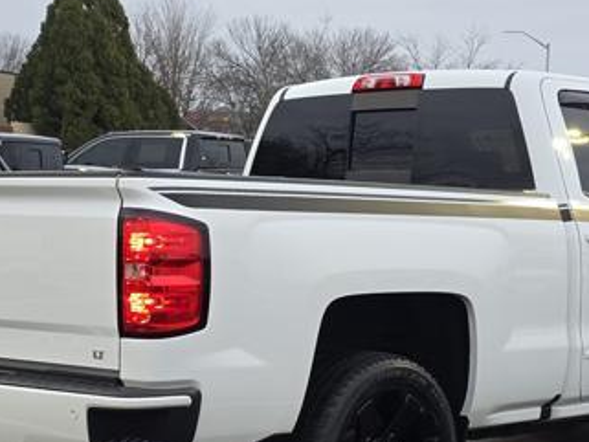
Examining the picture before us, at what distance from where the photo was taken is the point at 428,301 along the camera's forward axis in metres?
4.68

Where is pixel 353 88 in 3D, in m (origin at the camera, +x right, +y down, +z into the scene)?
(0.28, -0.64, 5.94)

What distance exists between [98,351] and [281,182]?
33.1 inches

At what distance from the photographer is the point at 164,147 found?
19300 millimetres

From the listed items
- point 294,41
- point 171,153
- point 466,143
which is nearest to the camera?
point 466,143

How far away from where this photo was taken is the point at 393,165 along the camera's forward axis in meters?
5.75

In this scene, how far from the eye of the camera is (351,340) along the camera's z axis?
4664 millimetres

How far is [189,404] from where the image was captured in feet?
12.2

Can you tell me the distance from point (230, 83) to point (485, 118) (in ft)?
161

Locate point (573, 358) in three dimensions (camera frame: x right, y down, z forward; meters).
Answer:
(1.17, 0.57, 5.04)

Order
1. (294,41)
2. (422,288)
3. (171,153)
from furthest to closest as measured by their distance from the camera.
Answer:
(294,41) > (171,153) > (422,288)

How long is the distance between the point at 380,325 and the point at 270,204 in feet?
3.23

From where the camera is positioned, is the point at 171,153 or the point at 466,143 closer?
the point at 466,143

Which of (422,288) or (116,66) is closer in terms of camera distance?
(422,288)

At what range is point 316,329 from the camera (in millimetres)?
4099

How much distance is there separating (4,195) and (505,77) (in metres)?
2.40

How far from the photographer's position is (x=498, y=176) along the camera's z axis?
17.6 ft

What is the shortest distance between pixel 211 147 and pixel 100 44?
26397 millimetres

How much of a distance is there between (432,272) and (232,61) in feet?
167

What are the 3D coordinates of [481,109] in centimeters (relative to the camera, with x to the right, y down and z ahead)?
(84, -50, 548)

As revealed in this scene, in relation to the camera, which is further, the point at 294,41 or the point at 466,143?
the point at 294,41

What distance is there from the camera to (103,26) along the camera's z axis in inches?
1787

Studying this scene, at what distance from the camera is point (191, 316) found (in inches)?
148
